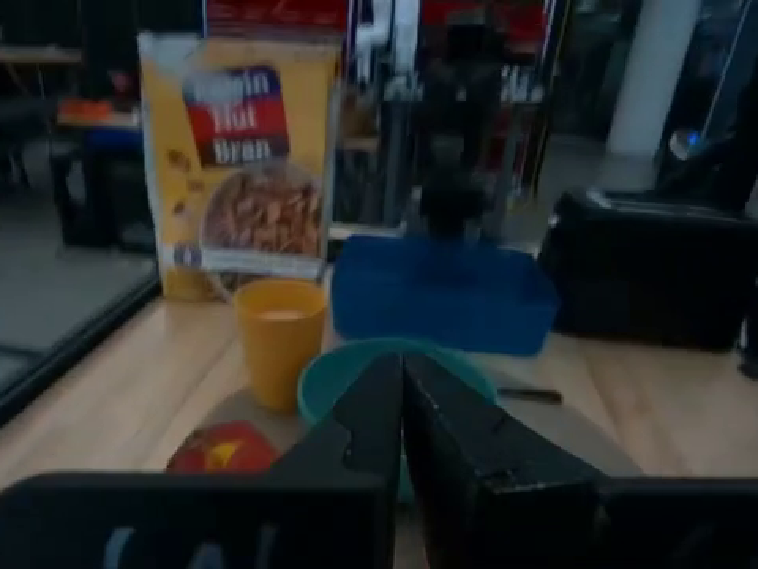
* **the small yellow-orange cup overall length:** 12.0 cm
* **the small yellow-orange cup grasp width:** 6.5 cm
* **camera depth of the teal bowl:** 42.5 cm
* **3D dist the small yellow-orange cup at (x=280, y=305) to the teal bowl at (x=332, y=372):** 9.0 cm
